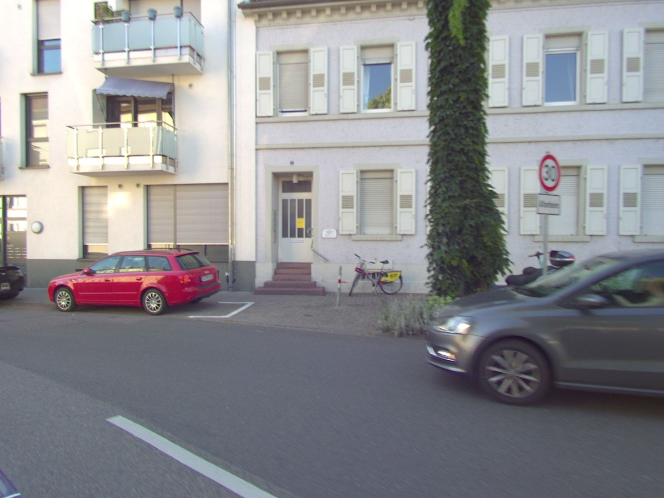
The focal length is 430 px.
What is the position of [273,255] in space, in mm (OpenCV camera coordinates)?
(-1831, 192, 13278)

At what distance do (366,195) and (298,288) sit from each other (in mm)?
3376

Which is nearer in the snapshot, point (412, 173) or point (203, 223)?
point (412, 173)

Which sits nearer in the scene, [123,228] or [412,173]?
[412,173]

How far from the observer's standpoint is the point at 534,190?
12.1 meters

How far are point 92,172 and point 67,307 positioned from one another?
4.40 m

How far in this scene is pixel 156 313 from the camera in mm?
9526

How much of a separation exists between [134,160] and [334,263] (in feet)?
25.3

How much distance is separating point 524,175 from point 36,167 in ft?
50.9

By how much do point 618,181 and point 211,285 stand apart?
11.2 meters

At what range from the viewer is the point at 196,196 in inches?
527

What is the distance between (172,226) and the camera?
13507 millimetres

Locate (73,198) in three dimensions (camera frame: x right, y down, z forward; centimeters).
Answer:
(-853, -164, 1375)

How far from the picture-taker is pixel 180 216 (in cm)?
1351

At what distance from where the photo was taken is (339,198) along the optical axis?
12677mm

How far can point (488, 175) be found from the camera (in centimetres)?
743

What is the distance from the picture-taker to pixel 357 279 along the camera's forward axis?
12.2 meters

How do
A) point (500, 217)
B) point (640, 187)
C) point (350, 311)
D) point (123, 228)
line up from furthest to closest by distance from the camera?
1. point (123, 228)
2. point (640, 187)
3. point (350, 311)
4. point (500, 217)

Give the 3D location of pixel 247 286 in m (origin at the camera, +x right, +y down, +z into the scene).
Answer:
(-2.58, 1.11, 12.96)

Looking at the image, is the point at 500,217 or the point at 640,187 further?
the point at 640,187

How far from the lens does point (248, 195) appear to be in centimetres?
1294

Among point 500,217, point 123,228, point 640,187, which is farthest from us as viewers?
point 123,228

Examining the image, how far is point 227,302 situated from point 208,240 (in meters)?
2.34
